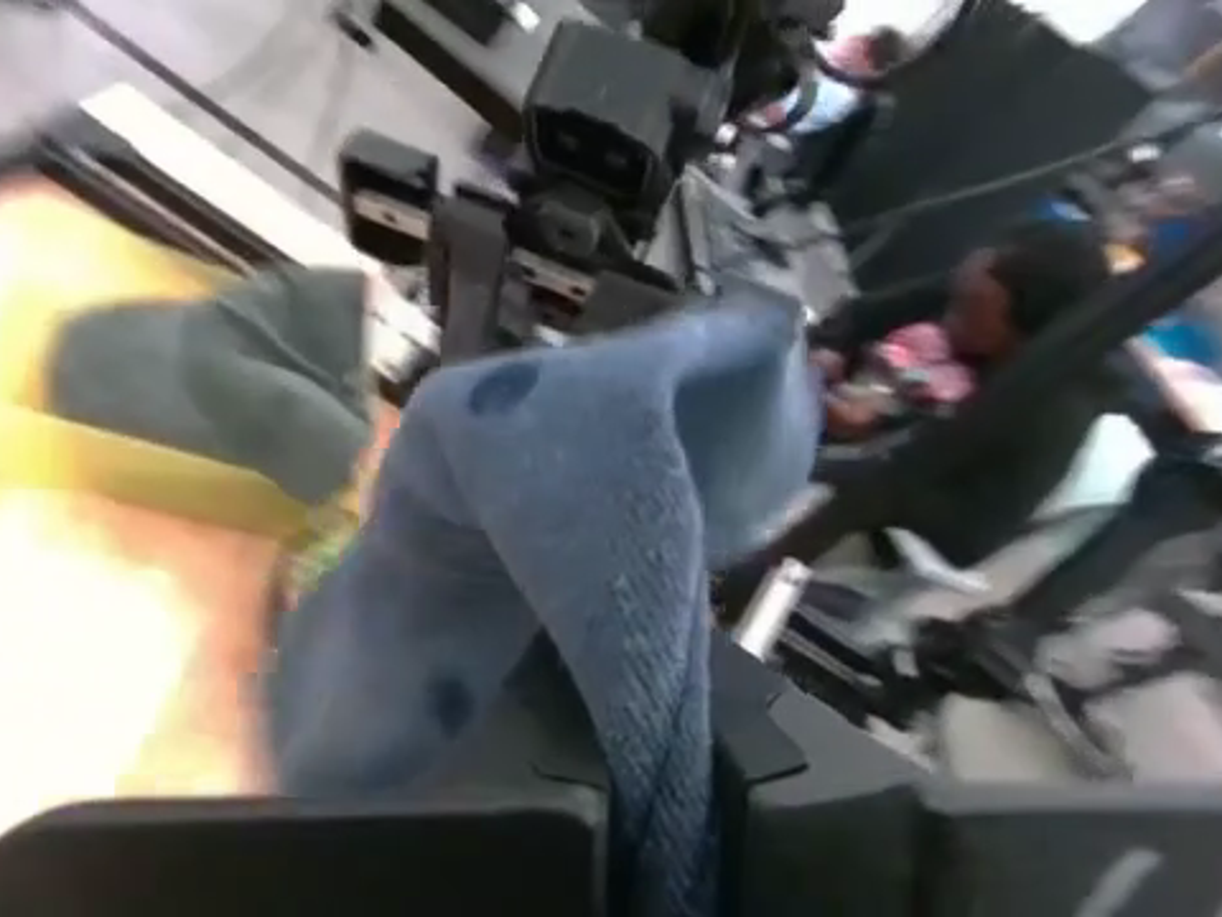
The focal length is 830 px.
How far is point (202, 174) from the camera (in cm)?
75.6
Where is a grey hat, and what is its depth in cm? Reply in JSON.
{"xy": [225, 378], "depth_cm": 50.3}
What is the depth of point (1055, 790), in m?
0.035
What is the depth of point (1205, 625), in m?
3.156
